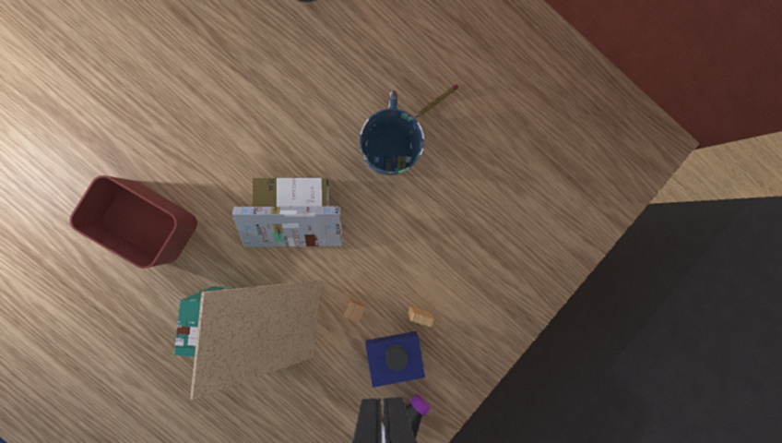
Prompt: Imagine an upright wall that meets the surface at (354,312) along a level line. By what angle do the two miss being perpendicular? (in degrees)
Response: 0

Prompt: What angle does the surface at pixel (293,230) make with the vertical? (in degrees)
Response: 41

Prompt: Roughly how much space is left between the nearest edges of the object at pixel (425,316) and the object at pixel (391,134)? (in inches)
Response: 8.0

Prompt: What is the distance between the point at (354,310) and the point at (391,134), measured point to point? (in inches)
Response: 10.9

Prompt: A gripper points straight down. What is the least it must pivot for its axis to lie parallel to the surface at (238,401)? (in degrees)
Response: 90

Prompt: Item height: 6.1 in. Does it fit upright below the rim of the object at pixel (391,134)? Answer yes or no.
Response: No

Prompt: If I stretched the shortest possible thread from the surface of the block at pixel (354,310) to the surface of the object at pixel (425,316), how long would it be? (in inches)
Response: 2.7

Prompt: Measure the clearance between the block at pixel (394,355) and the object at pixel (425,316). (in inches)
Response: 0.9

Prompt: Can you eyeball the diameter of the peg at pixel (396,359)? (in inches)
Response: 1.3

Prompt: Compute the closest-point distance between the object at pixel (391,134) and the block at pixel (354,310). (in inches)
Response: 7.8

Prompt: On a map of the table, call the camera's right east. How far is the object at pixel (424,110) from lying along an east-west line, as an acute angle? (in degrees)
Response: 37

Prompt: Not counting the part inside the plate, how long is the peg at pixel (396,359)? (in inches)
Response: 0.8

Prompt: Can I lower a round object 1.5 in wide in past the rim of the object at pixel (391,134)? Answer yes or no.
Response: Yes

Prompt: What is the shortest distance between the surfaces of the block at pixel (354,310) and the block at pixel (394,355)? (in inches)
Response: 1.4

